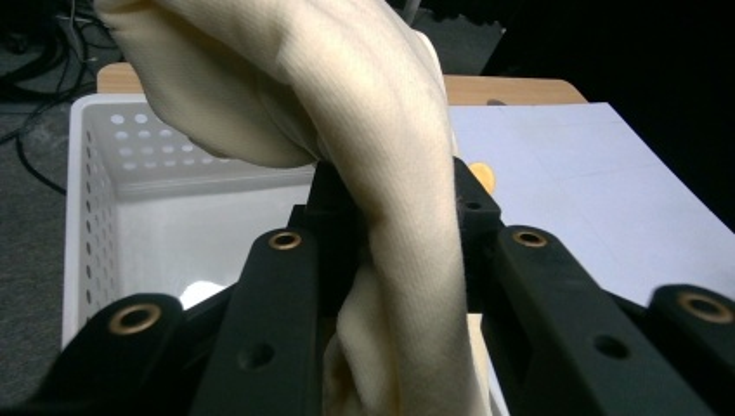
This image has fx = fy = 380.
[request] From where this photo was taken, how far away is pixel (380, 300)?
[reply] 8.3 centimeters
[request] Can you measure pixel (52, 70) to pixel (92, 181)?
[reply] 140.6 centimeters
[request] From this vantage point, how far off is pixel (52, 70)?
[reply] 125.0 centimeters
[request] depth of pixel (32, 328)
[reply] 81.8 centimeters
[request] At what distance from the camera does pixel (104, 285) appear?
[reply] 22.9 centimeters
